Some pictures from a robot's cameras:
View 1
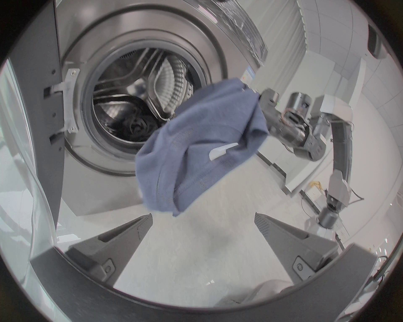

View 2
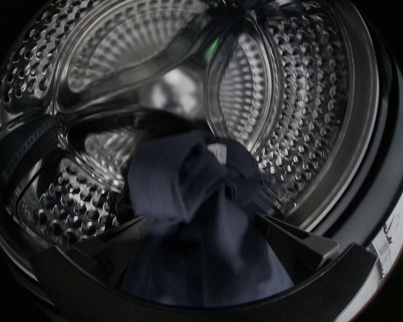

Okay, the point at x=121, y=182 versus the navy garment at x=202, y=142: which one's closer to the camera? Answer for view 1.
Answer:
navy garment at x=202, y=142
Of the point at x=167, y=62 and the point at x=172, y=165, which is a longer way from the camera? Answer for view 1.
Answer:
point at x=167, y=62
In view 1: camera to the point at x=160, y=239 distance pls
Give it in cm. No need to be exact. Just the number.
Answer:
40
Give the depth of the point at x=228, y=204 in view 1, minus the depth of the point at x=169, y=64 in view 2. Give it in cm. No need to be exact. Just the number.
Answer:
64
